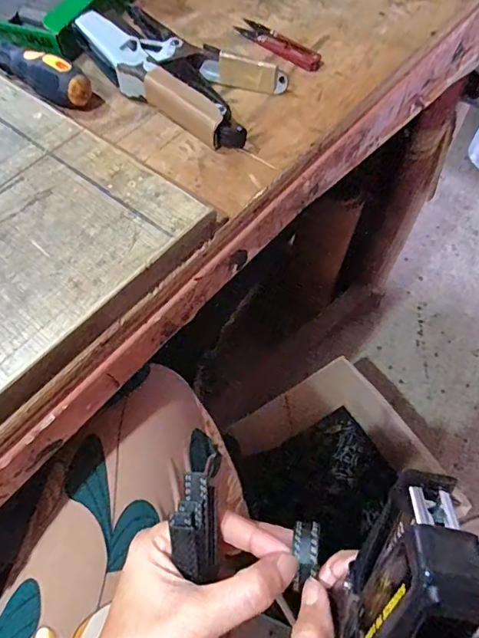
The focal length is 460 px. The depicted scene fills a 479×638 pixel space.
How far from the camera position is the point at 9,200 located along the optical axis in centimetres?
30.9

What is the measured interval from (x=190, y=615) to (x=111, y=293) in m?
0.17

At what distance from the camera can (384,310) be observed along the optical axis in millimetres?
1215

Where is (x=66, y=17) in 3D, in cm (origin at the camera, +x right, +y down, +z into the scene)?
(-15.4, -26.8, 40.9)

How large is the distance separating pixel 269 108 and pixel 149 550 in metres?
0.34

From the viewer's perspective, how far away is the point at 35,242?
28.9cm

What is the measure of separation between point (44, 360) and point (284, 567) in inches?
6.66

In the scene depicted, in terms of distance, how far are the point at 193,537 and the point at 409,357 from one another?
100.7 cm

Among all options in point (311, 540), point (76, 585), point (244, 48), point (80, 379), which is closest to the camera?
point (311, 540)

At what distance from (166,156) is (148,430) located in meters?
0.22

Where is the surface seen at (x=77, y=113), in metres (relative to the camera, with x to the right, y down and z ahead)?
(-0.134, -0.170, 0.381)

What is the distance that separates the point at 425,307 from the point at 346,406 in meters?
0.40

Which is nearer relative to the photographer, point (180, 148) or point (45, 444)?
point (45, 444)

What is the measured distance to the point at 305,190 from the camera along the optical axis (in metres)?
0.39

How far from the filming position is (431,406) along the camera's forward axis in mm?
1076

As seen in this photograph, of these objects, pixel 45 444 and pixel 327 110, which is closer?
pixel 45 444

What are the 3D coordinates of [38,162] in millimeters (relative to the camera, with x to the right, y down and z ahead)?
(-142, -111, 326)

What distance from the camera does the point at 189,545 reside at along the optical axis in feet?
0.78

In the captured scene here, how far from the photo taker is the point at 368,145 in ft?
1.47

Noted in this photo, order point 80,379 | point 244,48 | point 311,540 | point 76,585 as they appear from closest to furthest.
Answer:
point 311,540, point 80,379, point 76,585, point 244,48

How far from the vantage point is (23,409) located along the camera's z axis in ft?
0.86

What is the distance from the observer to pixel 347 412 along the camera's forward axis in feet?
3.29

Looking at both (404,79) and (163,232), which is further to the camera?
(404,79)
